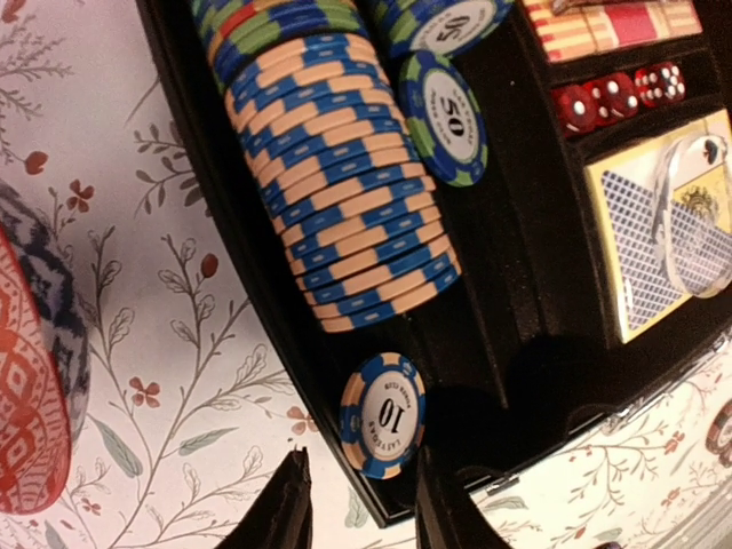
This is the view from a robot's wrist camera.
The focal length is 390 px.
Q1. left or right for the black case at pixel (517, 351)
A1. right

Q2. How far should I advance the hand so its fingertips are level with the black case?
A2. 4.2 centimetres in the pointing direction.

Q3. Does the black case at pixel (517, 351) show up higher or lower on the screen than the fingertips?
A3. The black case at pixel (517, 351) is higher in the image.

